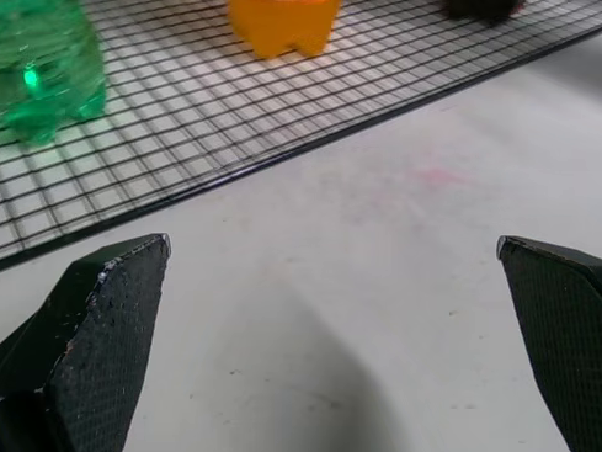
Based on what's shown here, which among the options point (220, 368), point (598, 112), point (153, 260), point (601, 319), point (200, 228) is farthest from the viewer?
point (598, 112)

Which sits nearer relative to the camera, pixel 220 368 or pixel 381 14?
pixel 220 368

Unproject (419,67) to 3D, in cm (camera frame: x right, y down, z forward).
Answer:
(6.5, -8.8, 26.6)

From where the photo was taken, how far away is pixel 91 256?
79 millimetres

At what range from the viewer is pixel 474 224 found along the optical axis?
0.181 meters

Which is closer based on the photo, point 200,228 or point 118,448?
point 118,448

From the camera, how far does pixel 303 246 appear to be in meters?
0.168

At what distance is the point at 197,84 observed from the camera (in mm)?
244

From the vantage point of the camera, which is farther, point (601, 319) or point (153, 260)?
point (153, 260)

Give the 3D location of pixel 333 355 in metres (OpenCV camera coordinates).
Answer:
(0.009, 0.037, 0.140)

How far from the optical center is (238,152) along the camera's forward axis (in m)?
0.206

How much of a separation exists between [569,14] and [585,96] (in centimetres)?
11.3

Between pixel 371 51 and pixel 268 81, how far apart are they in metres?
0.069

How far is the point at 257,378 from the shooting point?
5.28 inches

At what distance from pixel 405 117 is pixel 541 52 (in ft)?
0.388

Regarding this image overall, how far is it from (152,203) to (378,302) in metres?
0.089

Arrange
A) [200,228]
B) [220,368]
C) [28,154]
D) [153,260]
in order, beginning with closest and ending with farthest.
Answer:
1. [153,260]
2. [220,368]
3. [200,228]
4. [28,154]

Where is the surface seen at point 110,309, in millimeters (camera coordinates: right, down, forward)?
(-29, 13, 74)

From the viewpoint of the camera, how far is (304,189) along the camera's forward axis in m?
0.190

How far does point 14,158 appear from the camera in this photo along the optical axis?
0.195m

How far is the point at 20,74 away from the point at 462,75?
0.692 ft

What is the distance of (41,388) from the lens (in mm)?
56

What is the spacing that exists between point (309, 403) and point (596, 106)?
21.4 centimetres
